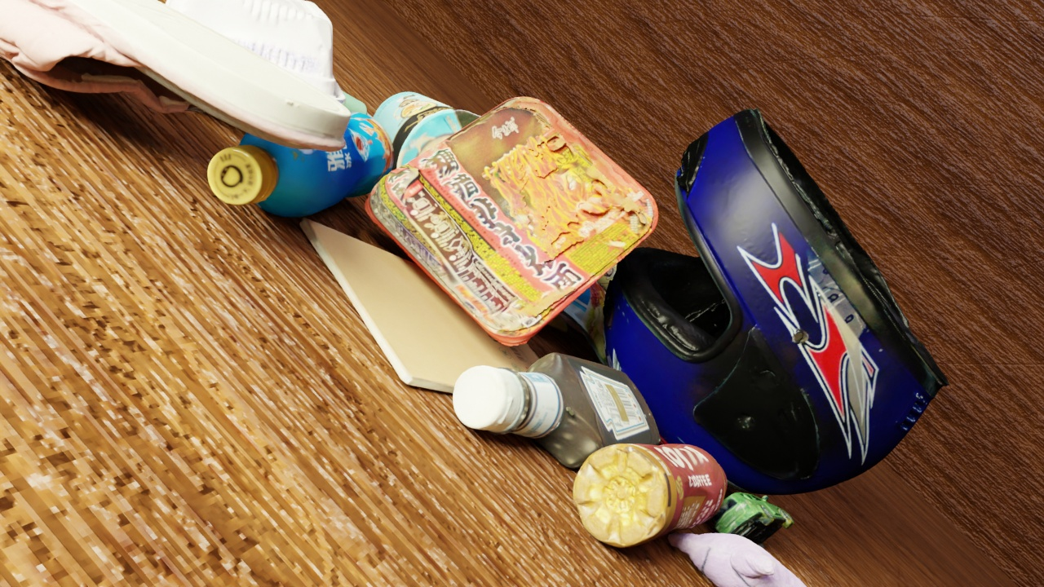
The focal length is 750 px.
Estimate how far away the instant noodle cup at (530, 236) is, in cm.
58.3
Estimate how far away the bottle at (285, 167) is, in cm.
48.7
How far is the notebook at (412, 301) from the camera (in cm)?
52.8
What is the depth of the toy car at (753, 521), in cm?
61.1
